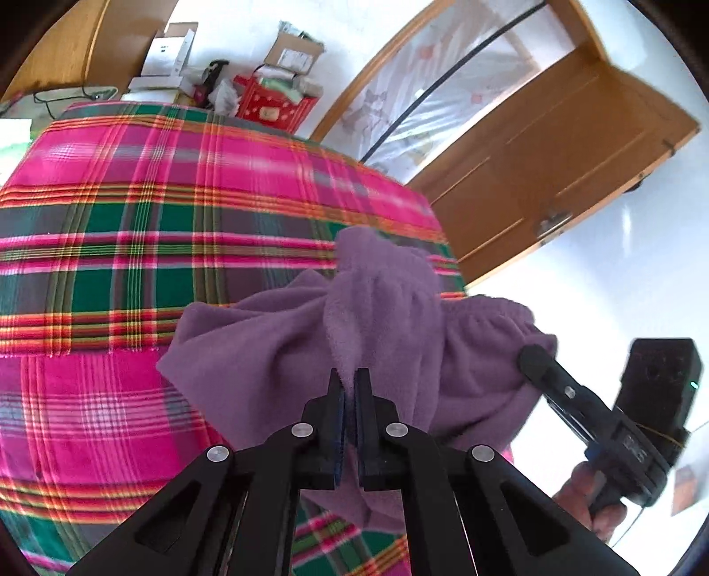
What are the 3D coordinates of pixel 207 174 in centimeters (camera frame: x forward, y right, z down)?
(25.4, -16.7, -14.8)

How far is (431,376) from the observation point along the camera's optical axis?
0.134 m

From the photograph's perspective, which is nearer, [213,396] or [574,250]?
[213,396]

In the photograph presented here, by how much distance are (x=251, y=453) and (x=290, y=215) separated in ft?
0.942

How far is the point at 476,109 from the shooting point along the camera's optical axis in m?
1.286

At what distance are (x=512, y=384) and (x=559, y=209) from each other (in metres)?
1.076

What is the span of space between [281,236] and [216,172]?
11.7 centimetres

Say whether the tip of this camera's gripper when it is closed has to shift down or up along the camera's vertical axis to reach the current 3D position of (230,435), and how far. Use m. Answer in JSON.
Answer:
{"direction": "down", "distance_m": 0.033}

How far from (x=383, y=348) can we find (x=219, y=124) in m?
0.390

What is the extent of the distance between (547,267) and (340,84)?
130.9 centimetres

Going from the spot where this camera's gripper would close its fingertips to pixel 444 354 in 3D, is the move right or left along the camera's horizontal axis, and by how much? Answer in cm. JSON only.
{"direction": "right", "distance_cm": 5.1}

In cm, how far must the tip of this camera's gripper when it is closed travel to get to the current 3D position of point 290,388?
3.4

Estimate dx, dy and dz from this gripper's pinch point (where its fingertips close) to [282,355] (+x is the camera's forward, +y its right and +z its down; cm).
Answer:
(0.8, -3.7, -0.8)

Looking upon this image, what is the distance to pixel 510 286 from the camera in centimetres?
126.9

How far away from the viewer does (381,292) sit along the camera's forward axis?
0.142 m

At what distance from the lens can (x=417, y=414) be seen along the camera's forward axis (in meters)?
0.128

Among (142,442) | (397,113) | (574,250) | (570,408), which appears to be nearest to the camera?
(570,408)

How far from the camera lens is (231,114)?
828 millimetres

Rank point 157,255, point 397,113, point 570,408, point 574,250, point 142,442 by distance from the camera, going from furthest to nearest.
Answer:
1. point 397,113
2. point 574,250
3. point 157,255
4. point 142,442
5. point 570,408

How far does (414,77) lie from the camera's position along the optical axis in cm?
111.7

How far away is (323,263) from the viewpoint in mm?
305

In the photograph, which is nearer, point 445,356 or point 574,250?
point 445,356

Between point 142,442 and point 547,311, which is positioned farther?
point 547,311

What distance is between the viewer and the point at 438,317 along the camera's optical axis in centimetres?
14.8

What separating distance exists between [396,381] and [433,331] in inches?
1.46

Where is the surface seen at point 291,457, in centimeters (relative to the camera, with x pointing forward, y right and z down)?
(6.3, -1.6, 4.1)

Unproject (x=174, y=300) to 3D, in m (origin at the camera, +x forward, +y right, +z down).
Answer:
(0.187, -0.145, -0.003)
